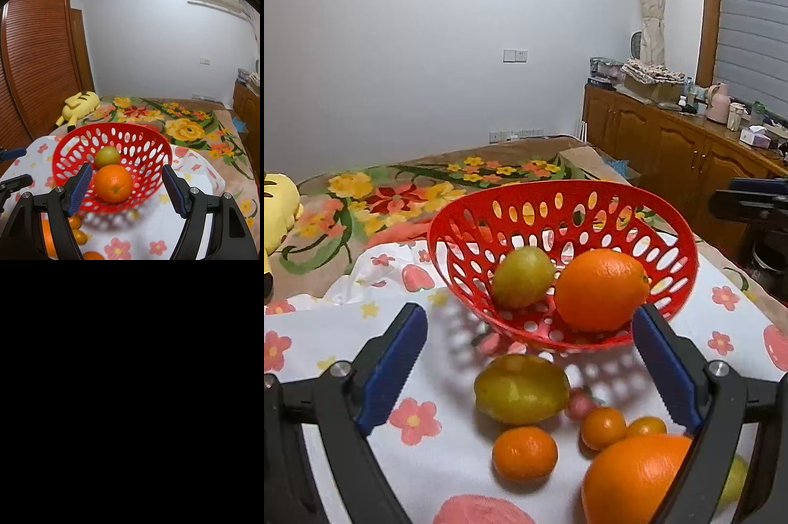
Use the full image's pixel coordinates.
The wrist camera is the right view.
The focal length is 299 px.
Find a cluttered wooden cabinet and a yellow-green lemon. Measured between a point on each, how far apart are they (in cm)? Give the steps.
Cluttered wooden cabinet: pixel (680, 136), depth: about 144.5 cm
Yellow-green lemon: pixel (523, 276), depth: about 28.5 cm
Offset in the image plane: about 98.8 cm
Depth offset = 144.5 - 28.5 = 116.0 cm
Distance = sqrt(offset in the image plane^2 + depth offset^2) = sqrt(98.8^2 + 116.0^2) = 152.4 cm
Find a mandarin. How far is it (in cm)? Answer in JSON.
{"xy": [524, 454], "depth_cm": 15.4}
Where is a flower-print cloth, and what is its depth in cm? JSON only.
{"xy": [305, 340], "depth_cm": 23.6}
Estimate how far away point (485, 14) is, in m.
1.595
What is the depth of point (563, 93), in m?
2.158
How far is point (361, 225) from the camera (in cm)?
88.2
